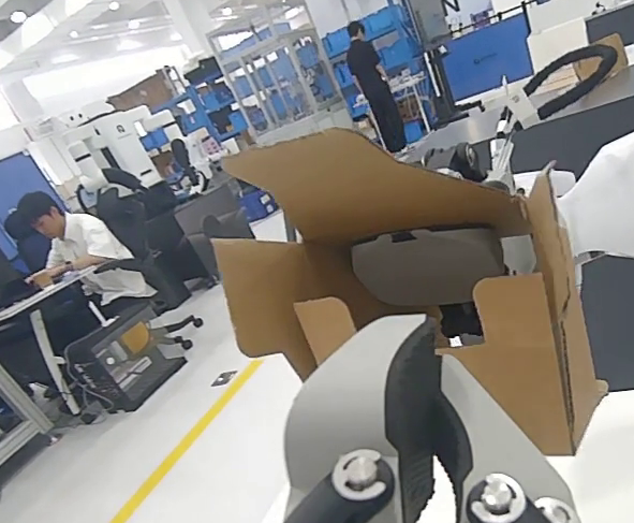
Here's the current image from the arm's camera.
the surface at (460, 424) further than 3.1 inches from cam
Yes
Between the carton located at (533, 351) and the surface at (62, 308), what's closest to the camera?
The carton located at (533, 351)
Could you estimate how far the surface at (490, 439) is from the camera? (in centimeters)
9.4 centimeters
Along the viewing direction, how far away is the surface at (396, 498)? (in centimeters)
7.9 centimeters
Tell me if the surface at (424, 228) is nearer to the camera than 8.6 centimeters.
No
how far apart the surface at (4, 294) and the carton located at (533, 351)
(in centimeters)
335.5 centimeters
